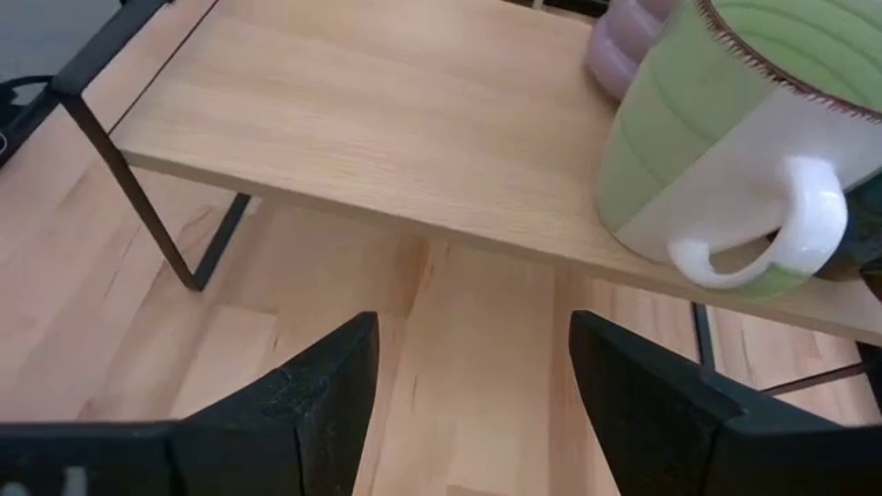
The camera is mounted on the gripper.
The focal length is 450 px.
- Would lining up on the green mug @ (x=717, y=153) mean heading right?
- yes
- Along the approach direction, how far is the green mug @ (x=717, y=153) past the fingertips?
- 0.052 m
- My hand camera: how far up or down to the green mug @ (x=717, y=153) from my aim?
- 0.034 m up
